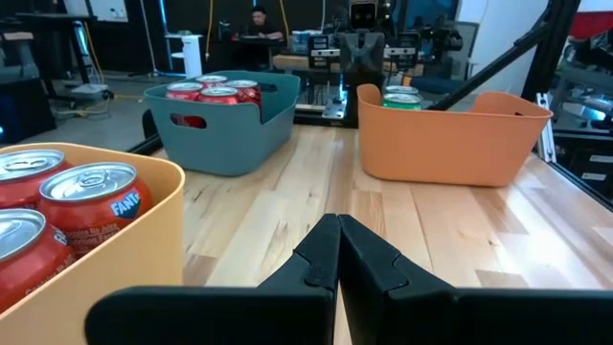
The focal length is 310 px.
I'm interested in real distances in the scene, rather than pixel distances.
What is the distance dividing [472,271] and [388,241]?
89 mm

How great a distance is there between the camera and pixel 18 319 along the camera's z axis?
0.438ft

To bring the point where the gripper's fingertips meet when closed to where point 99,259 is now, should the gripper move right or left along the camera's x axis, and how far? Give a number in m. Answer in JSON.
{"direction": "left", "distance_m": 0.124}

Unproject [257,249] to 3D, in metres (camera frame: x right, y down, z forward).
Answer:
(-0.056, 0.080, 0.335)

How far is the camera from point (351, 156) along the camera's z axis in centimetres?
54.1

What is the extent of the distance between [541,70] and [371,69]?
0.498 metres

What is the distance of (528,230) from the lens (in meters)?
0.371

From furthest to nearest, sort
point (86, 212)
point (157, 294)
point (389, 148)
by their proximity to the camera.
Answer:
point (389, 148) > point (86, 212) > point (157, 294)

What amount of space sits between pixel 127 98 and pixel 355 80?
13.129ft

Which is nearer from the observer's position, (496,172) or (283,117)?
(496,172)

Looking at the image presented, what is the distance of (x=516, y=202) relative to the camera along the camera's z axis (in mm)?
426

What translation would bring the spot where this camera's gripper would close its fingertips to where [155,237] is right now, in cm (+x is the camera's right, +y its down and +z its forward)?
(-11.4, 2.2, 9.9)

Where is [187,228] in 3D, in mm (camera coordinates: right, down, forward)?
(-144, 63, 365)

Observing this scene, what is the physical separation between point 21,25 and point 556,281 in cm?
440.4

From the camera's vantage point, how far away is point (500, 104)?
1.974 ft

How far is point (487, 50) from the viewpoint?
12.149 ft

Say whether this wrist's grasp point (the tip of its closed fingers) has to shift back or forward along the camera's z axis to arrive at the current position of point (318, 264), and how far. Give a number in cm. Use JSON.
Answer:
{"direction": "back", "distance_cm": 4.1}

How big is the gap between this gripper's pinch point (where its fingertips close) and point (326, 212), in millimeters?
290

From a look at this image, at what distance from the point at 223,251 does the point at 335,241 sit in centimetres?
27.5

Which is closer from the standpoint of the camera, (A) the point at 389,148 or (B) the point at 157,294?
(B) the point at 157,294

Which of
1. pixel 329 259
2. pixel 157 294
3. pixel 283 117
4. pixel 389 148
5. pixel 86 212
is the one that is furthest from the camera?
pixel 283 117

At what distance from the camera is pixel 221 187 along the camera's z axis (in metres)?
0.444

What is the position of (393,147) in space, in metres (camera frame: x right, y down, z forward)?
(0.126, -0.043, 0.466)

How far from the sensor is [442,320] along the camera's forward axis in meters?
0.038

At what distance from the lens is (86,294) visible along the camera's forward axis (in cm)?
16.4

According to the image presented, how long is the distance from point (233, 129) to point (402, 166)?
257 mm

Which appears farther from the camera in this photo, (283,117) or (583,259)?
(283,117)
